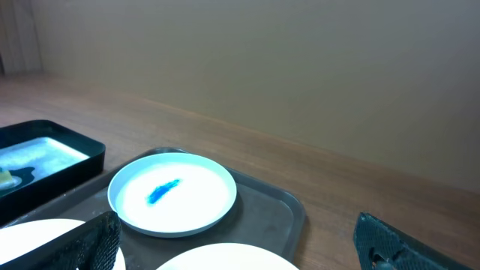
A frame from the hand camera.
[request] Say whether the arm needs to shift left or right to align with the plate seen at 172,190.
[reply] left
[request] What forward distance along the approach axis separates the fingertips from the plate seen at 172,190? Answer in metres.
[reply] 0.238 m
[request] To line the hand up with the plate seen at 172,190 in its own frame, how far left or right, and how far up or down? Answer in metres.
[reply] left by 0.104 m / down by 0.168 m
